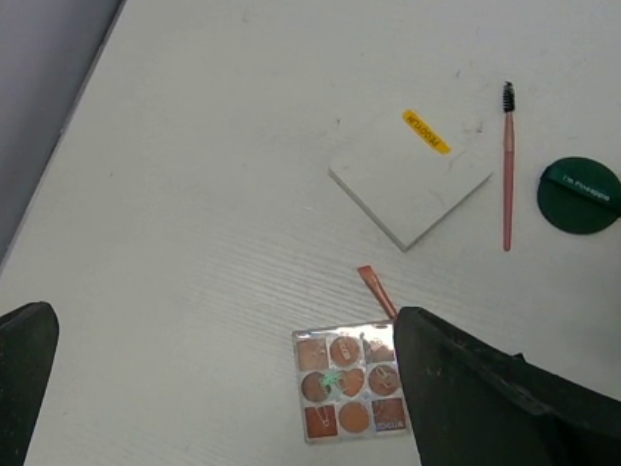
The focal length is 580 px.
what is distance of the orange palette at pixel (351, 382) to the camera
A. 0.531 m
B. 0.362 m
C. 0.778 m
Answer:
B.
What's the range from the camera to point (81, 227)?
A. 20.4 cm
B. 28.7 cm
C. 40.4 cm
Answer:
C.
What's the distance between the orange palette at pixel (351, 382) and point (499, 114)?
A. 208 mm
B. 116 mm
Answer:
A.
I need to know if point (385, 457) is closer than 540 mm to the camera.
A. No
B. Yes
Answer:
B.
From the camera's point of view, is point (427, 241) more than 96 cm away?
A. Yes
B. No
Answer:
B.
